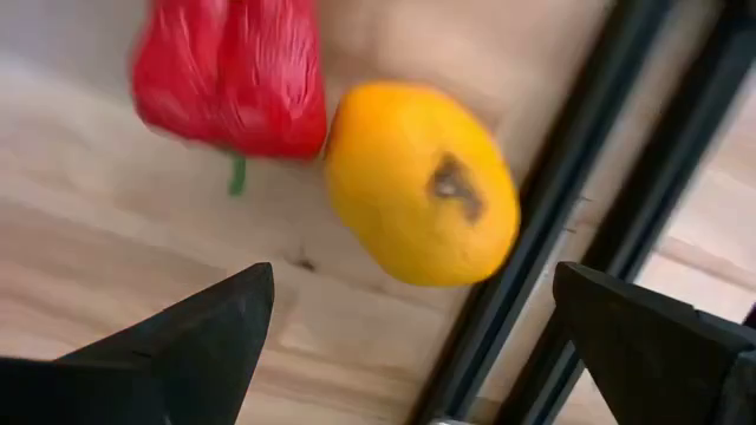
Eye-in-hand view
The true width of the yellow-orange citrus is 9 centimetres.
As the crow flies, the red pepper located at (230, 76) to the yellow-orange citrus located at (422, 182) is 7 centimetres.
